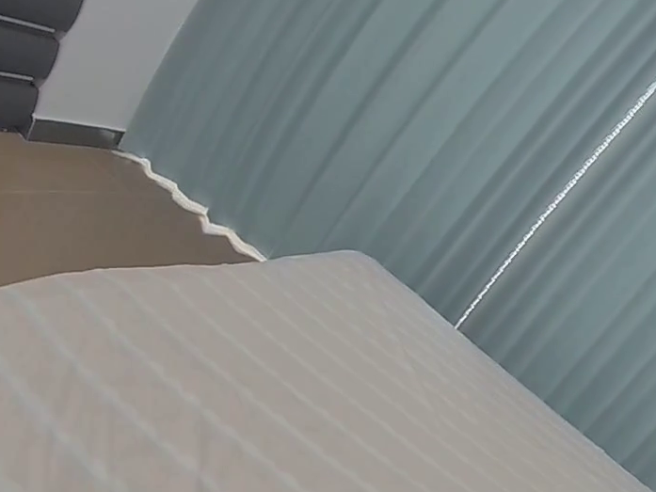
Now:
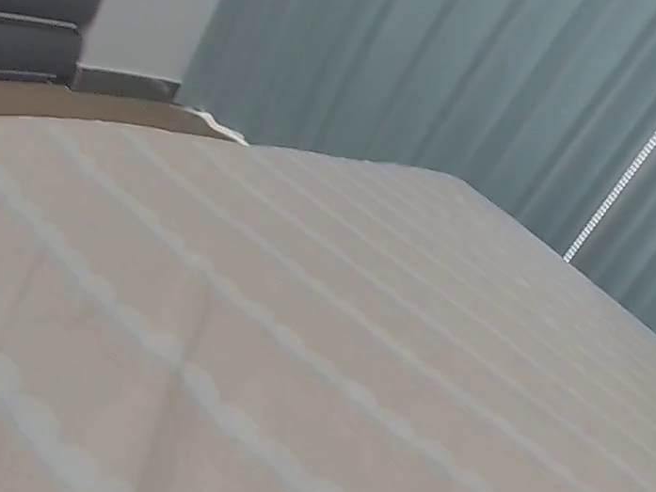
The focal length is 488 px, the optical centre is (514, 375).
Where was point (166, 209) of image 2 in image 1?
[165, 360]
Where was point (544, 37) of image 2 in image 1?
[451, 125]
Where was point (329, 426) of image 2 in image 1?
out of view
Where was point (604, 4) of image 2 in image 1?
[504, 99]
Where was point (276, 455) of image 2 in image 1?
out of view
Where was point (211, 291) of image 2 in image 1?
[204, 423]
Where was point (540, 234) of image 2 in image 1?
[440, 298]
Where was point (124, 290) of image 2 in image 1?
[160, 430]
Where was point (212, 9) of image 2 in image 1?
[156, 65]
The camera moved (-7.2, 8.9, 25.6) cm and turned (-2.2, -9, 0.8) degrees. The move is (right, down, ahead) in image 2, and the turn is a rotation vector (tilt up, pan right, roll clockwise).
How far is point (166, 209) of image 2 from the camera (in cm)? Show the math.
Match in image 1: (165, 360)
Lens distortion: too large to triangulate
Estimated depth ≈ 29.9 cm
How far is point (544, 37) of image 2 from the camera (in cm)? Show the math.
Match in image 1: (451, 125)
Lens distortion: too large to triangulate
Estimated depth ≈ 122.8 cm
